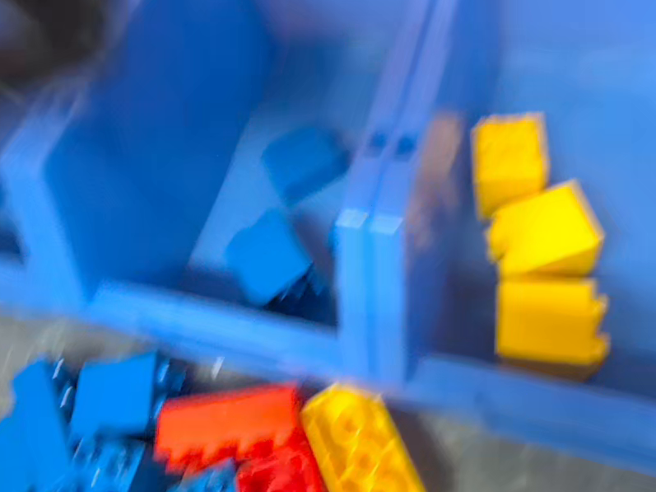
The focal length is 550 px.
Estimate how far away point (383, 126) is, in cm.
20.2
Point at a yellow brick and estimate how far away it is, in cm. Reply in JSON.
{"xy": [506, 138], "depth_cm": 27.3}
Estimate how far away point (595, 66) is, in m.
0.33
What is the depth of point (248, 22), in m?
0.35
